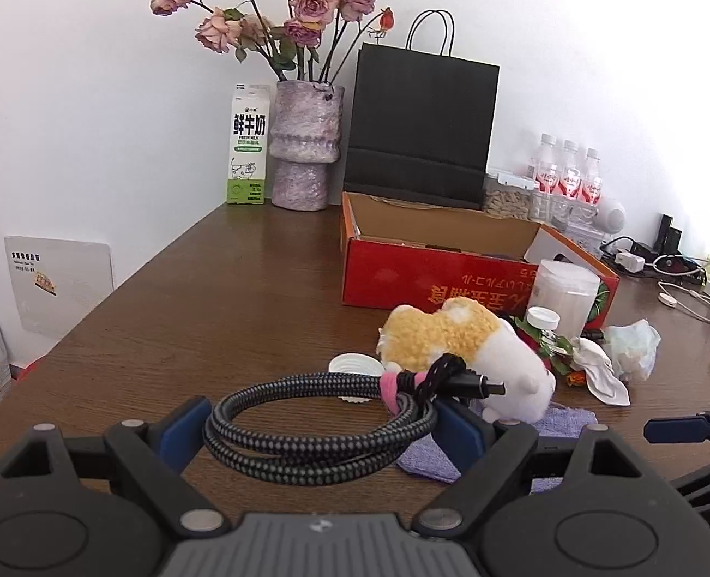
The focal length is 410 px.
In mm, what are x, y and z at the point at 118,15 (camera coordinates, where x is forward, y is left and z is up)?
(669, 532, 648)

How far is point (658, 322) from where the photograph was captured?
1.658 ft

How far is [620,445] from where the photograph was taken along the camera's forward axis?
7.7 cm

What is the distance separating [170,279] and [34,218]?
0.840 meters

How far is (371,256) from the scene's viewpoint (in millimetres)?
390

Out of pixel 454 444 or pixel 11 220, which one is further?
pixel 11 220

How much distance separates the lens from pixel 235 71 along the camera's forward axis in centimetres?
74.3

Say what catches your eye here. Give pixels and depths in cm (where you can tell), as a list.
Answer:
- coiled grey braided cable (271, 460)
- brown table (228, 296): 40.4 cm
- milk carton (248, 146): 71.2 cm
- black paper bag (424, 127): 68.5 cm

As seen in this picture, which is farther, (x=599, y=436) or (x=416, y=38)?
(x=416, y=38)

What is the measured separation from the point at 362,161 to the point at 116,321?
0.517 meters

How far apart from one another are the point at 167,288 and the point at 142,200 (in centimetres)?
58.4

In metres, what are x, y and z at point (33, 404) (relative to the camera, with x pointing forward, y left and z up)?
(0.214, 0.227, -0.082)

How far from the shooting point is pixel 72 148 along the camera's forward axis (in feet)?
2.615

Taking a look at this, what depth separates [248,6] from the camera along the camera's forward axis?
68.2 centimetres

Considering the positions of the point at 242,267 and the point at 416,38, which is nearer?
the point at 242,267

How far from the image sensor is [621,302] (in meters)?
0.558

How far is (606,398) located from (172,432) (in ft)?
1.175

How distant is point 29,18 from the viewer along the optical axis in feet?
2.086
